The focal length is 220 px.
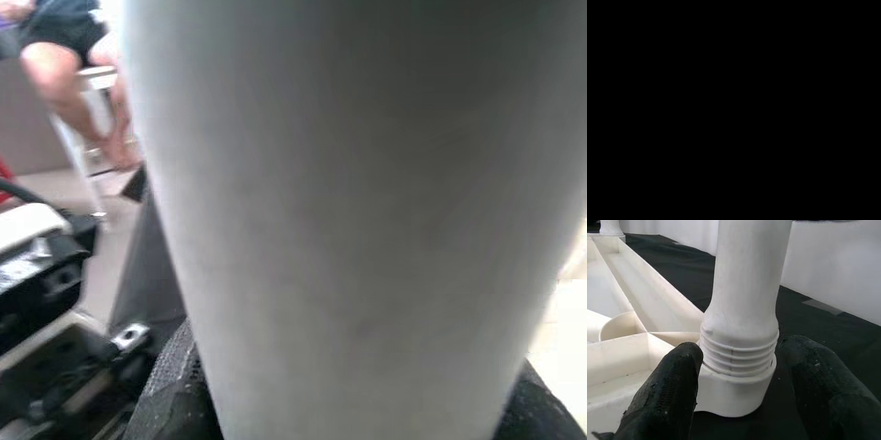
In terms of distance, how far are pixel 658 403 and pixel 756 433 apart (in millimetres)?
132

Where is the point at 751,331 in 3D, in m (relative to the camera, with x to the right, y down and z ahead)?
(0.011, 0.001, 0.141)

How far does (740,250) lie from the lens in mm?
125

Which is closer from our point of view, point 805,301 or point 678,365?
point 678,365

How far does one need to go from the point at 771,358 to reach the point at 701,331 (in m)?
0.056

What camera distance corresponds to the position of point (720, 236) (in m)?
0.131

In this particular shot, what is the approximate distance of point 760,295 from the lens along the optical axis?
0.136 meters

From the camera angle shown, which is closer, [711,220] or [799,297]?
[799,297]

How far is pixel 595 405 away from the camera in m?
0.118

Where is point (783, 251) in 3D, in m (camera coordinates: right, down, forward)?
(0.030, -0.048, 0.132)

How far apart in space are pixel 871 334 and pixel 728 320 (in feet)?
1.027

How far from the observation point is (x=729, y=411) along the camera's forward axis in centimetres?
17.1

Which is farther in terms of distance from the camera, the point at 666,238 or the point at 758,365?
the point at 666,238

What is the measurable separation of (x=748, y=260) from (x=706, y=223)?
670 millimetres

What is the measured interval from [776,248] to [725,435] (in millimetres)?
138

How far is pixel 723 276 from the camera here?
0.448ft

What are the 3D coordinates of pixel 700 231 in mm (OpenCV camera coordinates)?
(-119, -347, 746)

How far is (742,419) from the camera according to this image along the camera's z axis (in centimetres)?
17.9

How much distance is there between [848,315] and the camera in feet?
1.338

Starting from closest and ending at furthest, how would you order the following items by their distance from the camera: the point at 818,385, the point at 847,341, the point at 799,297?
the point at 818,385 < the point at 847,341 < the point at 799,297

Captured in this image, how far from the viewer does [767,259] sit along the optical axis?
0.128 metres

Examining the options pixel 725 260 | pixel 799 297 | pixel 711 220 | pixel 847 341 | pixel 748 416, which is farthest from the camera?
pixel 711 220

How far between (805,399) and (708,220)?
2.418 feet
